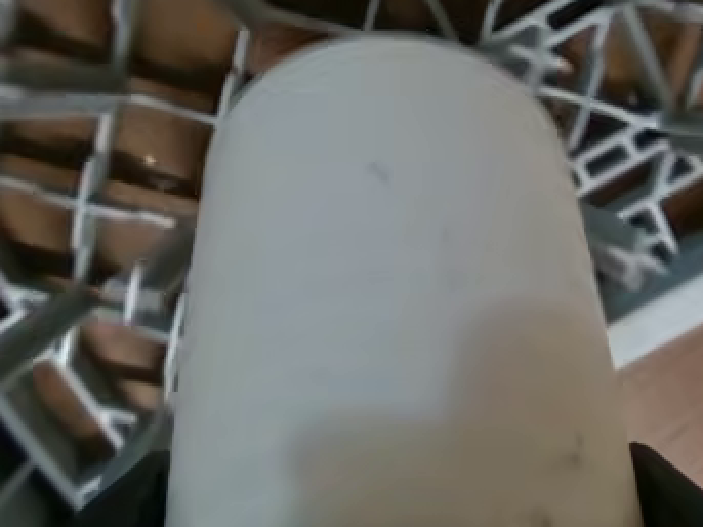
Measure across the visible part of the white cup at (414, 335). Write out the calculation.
Physical span ≈ 5.7 cm
Edges: (185, 335), (605, 335)
Apparent span = 605 − 185 = 420 px
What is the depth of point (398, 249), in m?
0.082
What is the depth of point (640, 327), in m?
0.230
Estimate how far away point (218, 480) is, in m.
0.073
